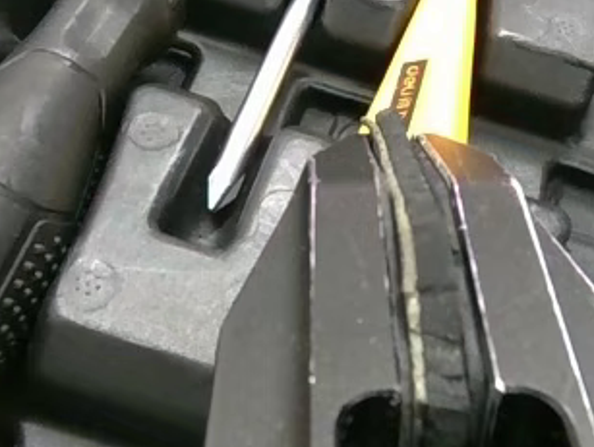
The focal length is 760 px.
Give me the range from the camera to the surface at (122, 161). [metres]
0.101
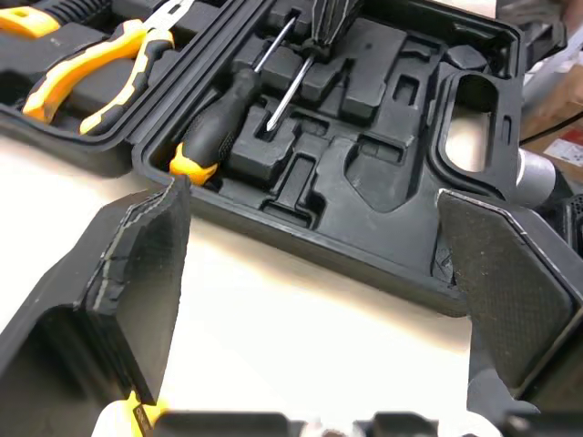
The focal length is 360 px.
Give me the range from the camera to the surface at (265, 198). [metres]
0.193
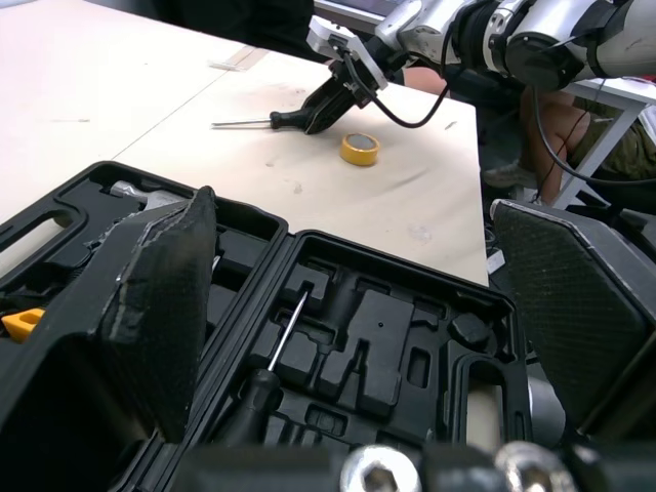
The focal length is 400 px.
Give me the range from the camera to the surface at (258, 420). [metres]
0.224
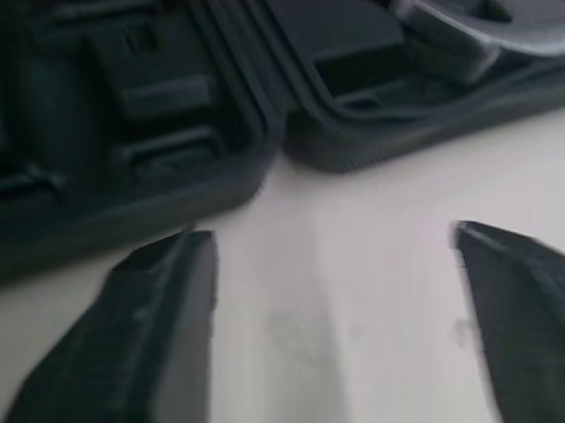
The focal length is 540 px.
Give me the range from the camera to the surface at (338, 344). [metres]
0.149
